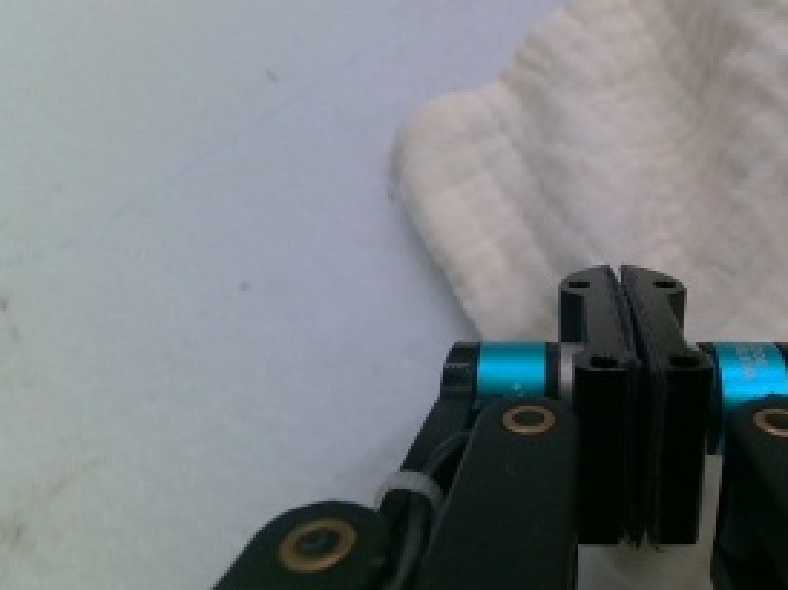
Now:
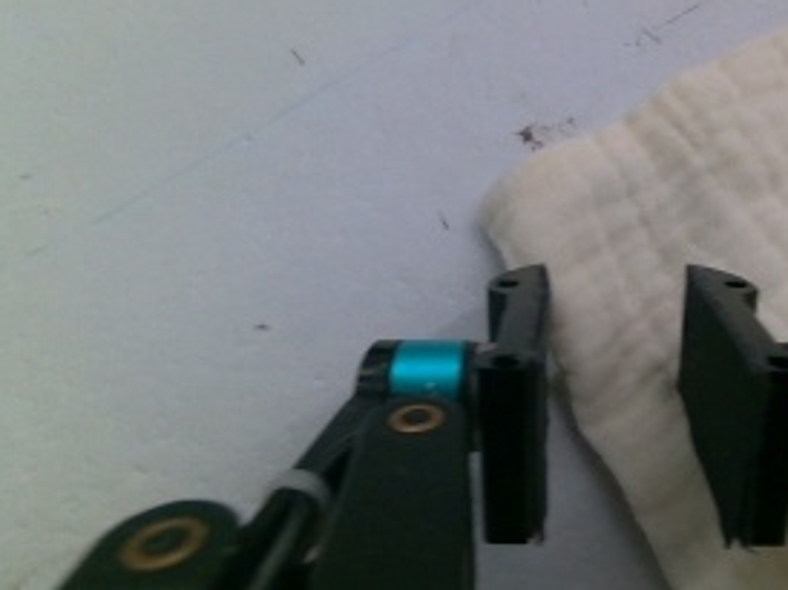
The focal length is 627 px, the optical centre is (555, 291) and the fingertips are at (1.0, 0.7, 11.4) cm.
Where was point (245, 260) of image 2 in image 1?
[232, 237]
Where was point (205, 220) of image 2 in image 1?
[200, 208]
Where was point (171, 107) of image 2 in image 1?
[171, 122]
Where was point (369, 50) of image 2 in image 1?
[331, 65]
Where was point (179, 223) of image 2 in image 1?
[179, 211]
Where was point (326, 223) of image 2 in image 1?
[296, 203]
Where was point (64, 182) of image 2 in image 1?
[87, 185]
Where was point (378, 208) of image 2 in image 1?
[337, 188]
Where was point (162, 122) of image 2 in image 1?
[164, 134]
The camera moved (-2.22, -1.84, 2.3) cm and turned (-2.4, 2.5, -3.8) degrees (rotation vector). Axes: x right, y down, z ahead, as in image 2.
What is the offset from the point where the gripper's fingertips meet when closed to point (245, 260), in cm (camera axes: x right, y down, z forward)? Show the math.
Same point in image 1: (232, 237)
Lens distortion: small
With the camera's turn undone = (232, 237) rotated by (2.4, -2.5, 3.8) degrees = (200, 186)
Disparity in y = 186 − 260 = -74 px
Pixels from centre = 186 − 291 = -105 px
Depth = (focal length × move down − pixels from centre × move ahead) / disparity = (627 × (-1.84) − (-105) × 2.3) / (-74) = (-1153.68 − (-241.5)) / (-74) = -912.18 / (-74) = 12.3 cm
Right of the camera = (x − centre x) × depth / focal length = (245 − 555) × 12.3 / 627 = -6.1 cm
Down from the camera = (y − centre y) × depth / focal length = (260 − 291) × 12.3 / 627 = -0.6 cm
Offset = (right, down, depth) − fingertips = (-6.1, -0.6, 12.3) − (1.0, 0.7, 11.4) = (-7.1, -1.3, 0.9) cm
Is that point where the fingertips would close? no
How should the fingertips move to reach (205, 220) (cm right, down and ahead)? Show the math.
Same point in image 1: (200, 208)
Lens distortion: small
With the camera's turn undone = (200, 208) rotated by (2.4, -2.5, 3.8) degrees = (168, 153)
Disparity in y = 153 − 220 = -67 px
Pixels from centre = 153 − 291 = -138 px
Depth = (focal length × move down − pixels from centre × move ahead) / disparity = (627 × (-1.84) − (-138) × 2.3) / (-67) = (-1153.68 − (-317.4)) / (-67) = -836.28 / (-67) = 12.5 cm
Right of the camera = (x − centre x) × depth / focal length = (205 − 555) × 12.5 / 627 = -7.0 cm
Down from the camera = (y − centre y) × depth / focal length = (220 − 291) × 12.5 / 627 = -1.4 cm
Offset = (right, down, depth) − fingertips = (-7.0, -1.4, 12.5) − (1.0, 0.7, 11.4) = (-8.0, -2.1, 1.1) cm
Is that point where the fingertips would close? no
